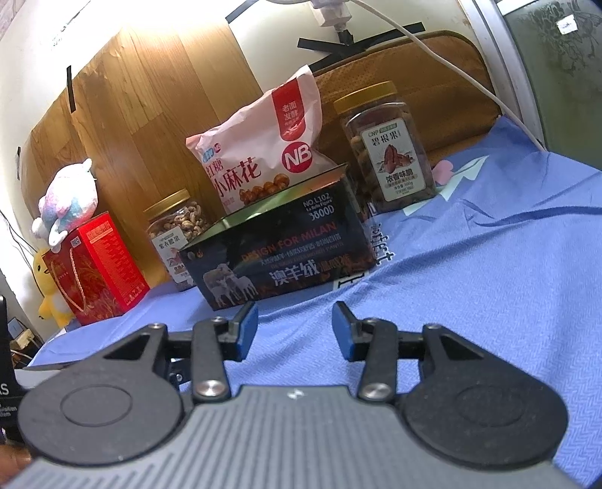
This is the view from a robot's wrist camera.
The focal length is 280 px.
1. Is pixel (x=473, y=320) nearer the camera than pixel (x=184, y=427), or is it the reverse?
pixel (x=184, y=427)
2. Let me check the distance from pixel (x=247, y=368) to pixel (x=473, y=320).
156 millimeters
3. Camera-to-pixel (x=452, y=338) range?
75 millimeters
